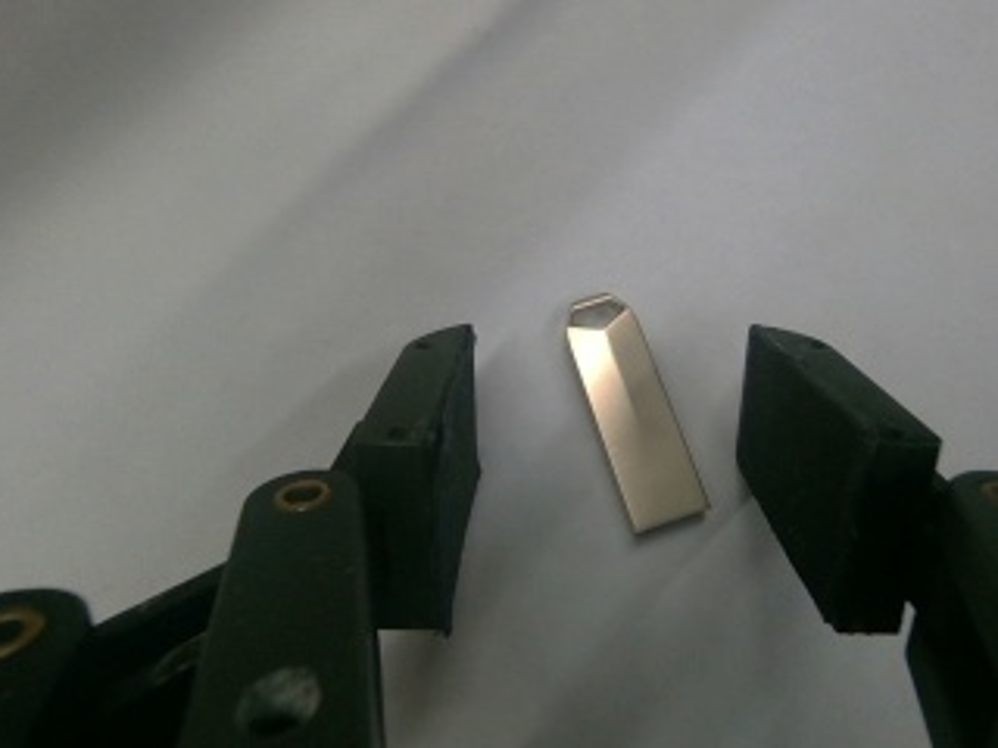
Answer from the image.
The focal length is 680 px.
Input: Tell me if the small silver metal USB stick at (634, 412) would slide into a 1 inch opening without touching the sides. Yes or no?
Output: yes
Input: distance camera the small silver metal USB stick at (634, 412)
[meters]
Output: 0.109 meters
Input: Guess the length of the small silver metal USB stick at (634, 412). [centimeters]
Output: 3.9 centimeters
